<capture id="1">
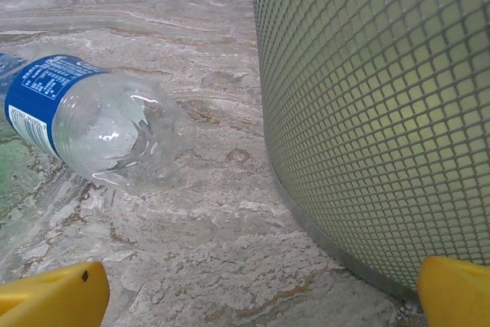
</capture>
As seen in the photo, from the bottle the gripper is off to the right.
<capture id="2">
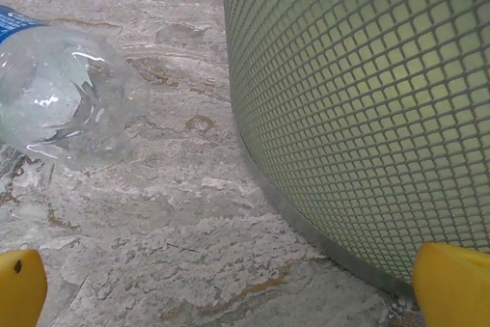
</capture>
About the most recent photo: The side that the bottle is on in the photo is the left.
